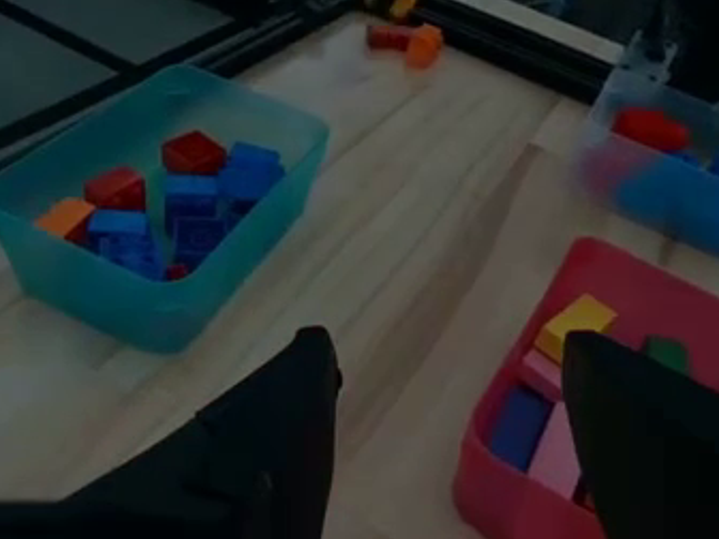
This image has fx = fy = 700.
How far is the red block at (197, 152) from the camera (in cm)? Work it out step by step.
Physical size ~ 4.4 cm
Opposite edges: (161, 152), (225, 152)
Apparent size = 225 - 161 = 64 px
Depth = focal length * physical size / apparent size = 700 * 4.4 / 64 = 48.1 cm
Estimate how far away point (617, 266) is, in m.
0.427
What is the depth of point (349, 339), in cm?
41.5
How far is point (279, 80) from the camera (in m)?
0.618
